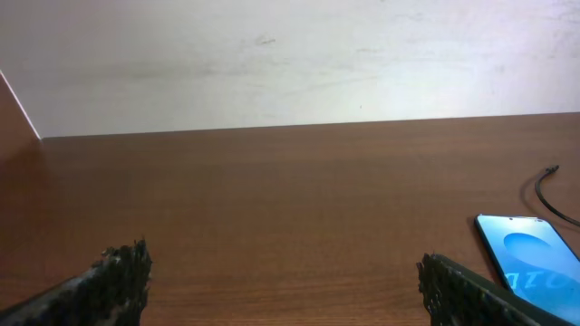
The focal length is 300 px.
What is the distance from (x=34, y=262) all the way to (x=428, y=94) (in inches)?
26.62

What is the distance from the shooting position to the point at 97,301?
0.075 meters

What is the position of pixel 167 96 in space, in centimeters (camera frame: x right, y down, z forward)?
(-25.2, -13.7, 59.8)

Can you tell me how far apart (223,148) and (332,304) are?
1.197ft

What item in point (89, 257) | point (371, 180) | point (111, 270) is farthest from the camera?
point (371, 180)

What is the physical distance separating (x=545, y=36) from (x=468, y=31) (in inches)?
5.59

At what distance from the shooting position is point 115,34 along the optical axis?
54.0cm

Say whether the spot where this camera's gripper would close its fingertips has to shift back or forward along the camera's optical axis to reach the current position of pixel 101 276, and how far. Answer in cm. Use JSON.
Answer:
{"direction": "back", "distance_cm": 1.9}

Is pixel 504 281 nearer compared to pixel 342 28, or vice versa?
pixel 504 281

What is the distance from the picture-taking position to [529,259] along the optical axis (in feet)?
0.948

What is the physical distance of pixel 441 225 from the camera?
1.144ft

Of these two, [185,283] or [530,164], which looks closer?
[185,283]

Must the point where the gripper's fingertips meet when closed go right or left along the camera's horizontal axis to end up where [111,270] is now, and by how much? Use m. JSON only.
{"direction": "left", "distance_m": 0.048}

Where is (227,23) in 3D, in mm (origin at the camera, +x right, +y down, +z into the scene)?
(-114, -255, 530)

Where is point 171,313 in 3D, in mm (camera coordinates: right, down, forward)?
(-110, 140, 271)

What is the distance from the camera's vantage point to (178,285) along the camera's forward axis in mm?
298

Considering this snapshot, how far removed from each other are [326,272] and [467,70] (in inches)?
19.67

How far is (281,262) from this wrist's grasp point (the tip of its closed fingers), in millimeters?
233

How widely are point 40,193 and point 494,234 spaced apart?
2.084ft

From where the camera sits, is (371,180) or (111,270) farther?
(371,180)

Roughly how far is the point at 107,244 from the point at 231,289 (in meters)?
0.178

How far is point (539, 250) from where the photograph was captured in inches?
11.73

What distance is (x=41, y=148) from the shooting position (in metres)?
0.605

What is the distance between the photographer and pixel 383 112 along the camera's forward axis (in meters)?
0.612

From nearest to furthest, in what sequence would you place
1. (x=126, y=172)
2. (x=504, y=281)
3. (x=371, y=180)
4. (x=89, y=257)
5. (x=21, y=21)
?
(x=504, y=281)
(x=89, y=257)
(x=371, y=180)
(x=126, y=172)
(x=21, y=21)

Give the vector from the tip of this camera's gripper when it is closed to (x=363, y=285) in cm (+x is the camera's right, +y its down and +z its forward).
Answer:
(7.2, 8.5, 19.1)

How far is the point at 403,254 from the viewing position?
0.316 metres
